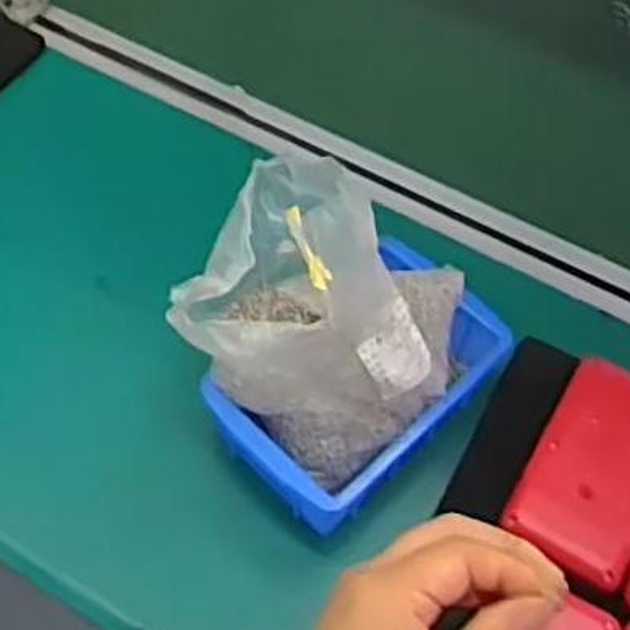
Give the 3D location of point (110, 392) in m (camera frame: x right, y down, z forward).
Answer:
(-0.123, 0.047, 0.616)

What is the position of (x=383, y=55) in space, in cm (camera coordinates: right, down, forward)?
(7.2, -27.4, 106.2)

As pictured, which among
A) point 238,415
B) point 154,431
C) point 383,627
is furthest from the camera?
point 154,431

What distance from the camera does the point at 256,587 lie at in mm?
528

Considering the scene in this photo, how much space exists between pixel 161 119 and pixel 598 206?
1.308 feet

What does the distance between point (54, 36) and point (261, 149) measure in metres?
0.18

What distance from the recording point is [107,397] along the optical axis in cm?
61.5

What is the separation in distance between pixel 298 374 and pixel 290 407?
0.056 ft

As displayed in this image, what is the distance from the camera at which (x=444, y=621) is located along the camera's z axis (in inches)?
15.06

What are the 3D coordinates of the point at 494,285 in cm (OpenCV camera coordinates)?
(11.1, -1.9, 63.9)

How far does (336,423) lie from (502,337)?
0.10 metres

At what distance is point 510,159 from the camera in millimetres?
958

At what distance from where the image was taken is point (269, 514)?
554mm

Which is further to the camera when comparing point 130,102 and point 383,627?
point 130,102

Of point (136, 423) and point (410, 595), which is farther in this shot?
point (136, 423)

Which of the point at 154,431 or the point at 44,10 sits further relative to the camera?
the point at 44,10

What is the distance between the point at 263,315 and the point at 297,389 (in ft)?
0.16

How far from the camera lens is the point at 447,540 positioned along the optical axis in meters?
0.39

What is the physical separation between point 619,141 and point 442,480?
41.3 cm

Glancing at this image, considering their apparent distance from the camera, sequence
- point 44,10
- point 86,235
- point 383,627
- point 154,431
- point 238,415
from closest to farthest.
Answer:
1. point 383,627
2. point 238,415
3. point 154,431
4. point 86,235
5. point 44,10

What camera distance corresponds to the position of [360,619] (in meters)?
0.37

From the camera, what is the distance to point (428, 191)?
68.7 cm

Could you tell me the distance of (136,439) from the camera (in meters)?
0.60
